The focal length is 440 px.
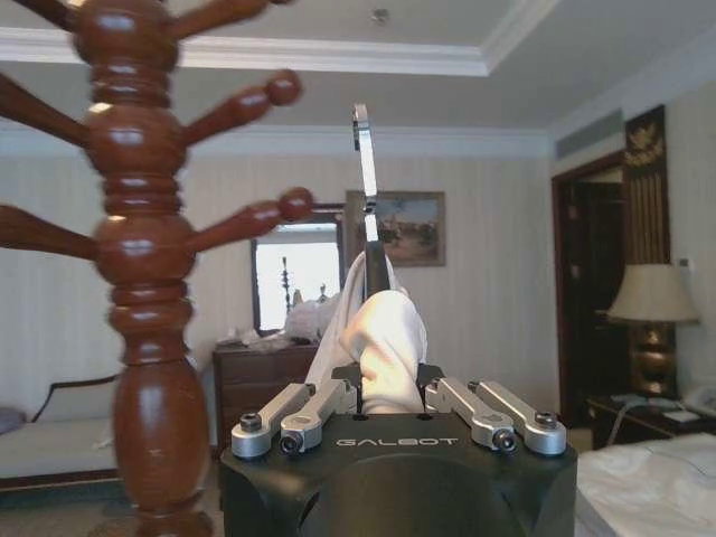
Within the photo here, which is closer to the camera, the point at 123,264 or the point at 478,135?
the point at 123,264

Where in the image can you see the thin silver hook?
(364,157)

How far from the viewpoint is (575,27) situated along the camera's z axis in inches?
85.67

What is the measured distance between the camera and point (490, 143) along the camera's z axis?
3.741 metres

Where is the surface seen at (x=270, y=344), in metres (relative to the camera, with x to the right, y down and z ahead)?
(-0.606, 0.468, 2.988)

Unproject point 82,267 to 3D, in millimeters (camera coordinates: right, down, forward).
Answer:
(-2051, -52, 3235)

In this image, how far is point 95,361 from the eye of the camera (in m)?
3.244

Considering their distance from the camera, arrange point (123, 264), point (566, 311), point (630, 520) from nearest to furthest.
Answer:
point (123, 264)
point (630, 520)
point (566, 311)

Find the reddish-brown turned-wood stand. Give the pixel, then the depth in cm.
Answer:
(140,270), 36.1 cm

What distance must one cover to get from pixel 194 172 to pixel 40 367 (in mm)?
1810

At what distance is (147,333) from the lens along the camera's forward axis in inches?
14.61

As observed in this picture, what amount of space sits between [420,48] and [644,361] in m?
2.203

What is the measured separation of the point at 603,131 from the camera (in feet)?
10.292

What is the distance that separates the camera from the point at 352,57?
2512mm

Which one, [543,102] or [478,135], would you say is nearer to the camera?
[543,102]

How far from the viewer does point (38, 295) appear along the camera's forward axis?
10.500ft

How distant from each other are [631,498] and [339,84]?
2.515 m

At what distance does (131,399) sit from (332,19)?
2348mm

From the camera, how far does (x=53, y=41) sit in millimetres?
2283
